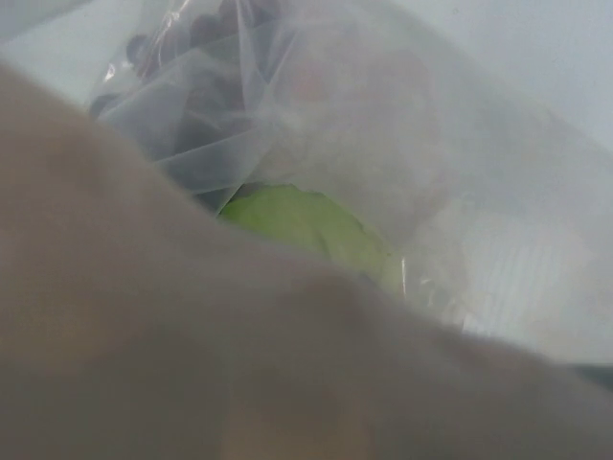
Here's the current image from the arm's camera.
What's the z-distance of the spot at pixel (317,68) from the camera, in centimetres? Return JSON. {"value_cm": 19.4}
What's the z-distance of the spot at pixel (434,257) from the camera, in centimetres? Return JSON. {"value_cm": 18.5}
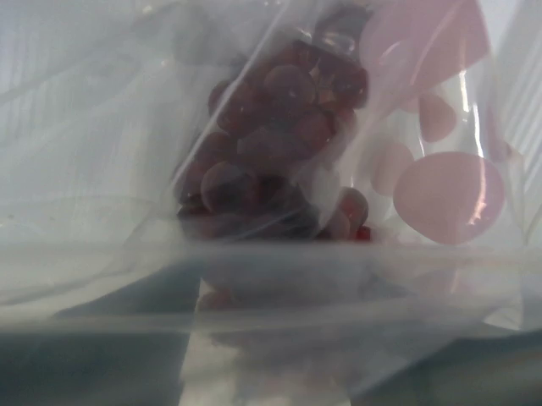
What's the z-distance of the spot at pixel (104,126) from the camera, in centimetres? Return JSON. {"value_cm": 14.9}
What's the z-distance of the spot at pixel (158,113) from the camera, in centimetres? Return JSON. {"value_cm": 15.0}
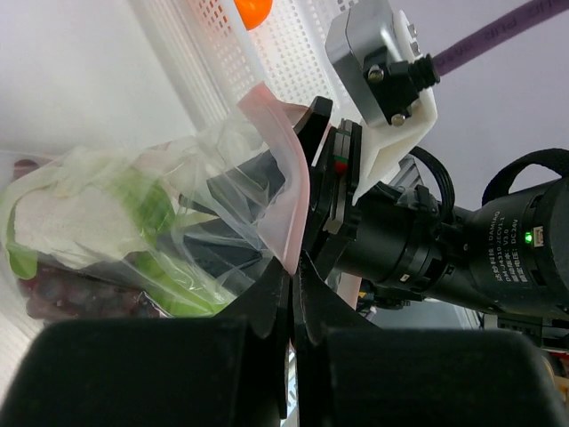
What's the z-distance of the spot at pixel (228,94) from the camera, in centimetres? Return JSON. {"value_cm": 43.7}
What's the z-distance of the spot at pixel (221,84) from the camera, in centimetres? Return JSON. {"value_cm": 43.3}
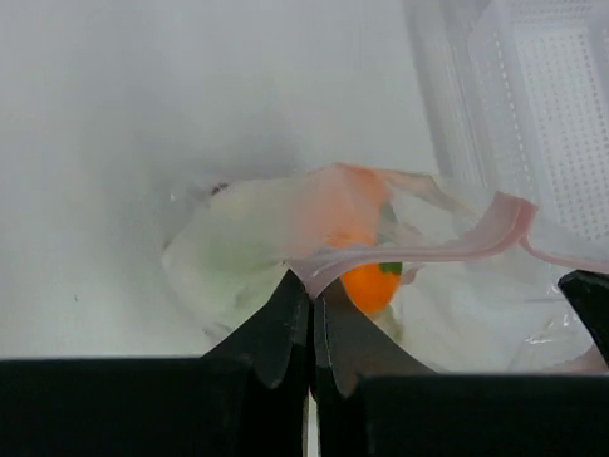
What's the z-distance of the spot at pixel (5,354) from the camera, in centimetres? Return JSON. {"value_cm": 40.6}
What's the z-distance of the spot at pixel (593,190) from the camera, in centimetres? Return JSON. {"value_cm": 59.6}
